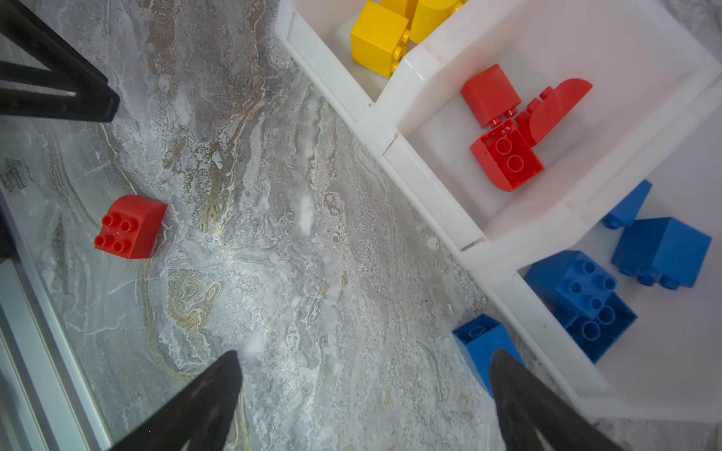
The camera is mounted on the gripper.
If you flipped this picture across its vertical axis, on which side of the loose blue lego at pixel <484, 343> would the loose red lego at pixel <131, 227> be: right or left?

Right

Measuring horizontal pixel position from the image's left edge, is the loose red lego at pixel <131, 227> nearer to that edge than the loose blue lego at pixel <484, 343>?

Yes

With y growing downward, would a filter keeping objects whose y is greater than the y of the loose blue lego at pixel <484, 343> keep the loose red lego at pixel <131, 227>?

No

